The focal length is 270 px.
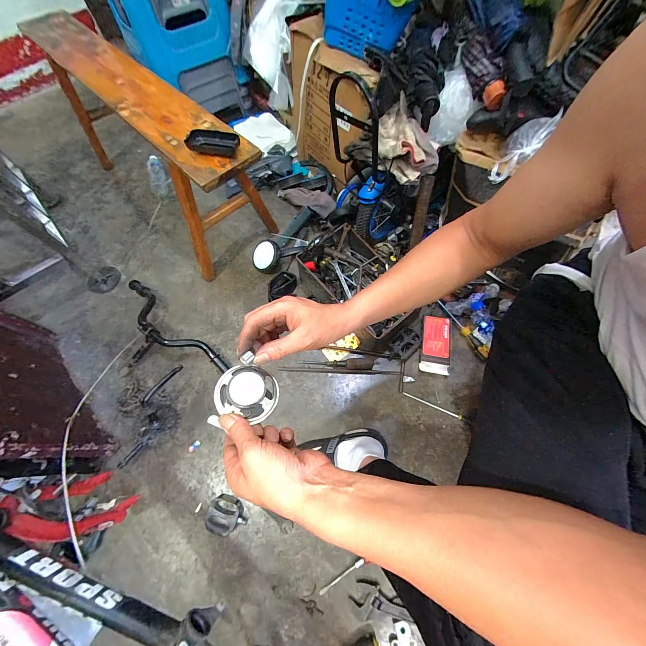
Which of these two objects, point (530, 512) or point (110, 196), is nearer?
point (530, 512)

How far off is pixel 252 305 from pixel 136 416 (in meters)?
0.441

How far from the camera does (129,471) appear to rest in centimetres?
68.6

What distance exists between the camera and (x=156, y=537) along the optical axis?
0.631 meters

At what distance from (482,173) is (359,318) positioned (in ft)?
1.700

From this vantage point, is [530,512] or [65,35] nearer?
[530,512]

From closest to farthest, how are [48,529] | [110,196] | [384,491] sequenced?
[384,491] < [48,529] < [110,196]

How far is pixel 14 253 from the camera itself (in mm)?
973

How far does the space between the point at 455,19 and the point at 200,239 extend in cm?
81.7

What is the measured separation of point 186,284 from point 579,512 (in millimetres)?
994

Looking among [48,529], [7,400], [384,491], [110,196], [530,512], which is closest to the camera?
[530,512]

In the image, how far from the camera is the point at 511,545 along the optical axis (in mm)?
183

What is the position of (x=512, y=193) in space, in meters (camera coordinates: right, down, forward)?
(0.203, -0.139, 0.291)

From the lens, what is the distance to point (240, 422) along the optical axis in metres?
0.299

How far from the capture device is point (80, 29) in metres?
0.784

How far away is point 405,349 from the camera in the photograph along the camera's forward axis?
78.7 centimetres

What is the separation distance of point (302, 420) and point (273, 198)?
0.855 meters

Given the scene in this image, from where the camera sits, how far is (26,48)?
1.131 metres

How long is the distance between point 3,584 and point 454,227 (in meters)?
0.735

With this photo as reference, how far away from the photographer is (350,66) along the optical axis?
720mm

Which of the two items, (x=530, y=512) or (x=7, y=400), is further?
(x=7, y=400)

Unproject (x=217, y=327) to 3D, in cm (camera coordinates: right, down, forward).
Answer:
(-32.9, 1.3, 84.7)

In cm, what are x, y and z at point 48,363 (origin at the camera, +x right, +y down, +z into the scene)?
(-74.0, 10.9, 73.4)
